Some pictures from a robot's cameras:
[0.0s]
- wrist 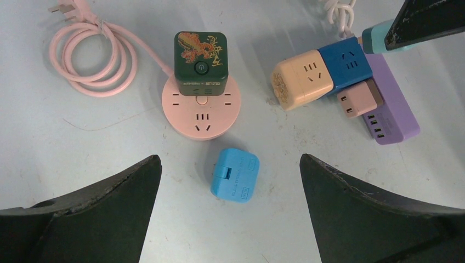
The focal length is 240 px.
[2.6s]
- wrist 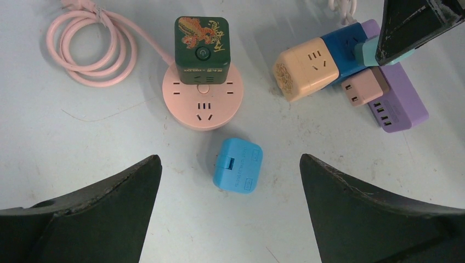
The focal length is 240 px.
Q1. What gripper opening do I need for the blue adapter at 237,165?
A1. around 59 mm

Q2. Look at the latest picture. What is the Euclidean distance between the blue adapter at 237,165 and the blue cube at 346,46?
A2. around 204 mm

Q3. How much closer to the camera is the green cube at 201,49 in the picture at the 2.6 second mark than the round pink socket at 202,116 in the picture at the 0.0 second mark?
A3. 64 mm

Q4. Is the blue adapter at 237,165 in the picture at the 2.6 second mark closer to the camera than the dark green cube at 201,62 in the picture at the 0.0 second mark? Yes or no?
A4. no

